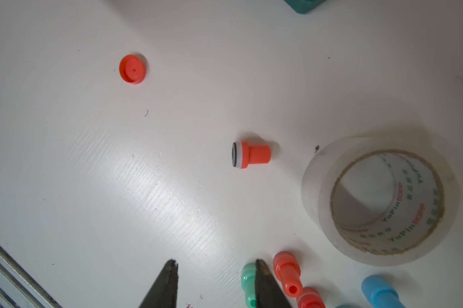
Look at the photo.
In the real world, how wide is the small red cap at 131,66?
30 millimeters.
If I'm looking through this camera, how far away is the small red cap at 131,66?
200 millimeters.
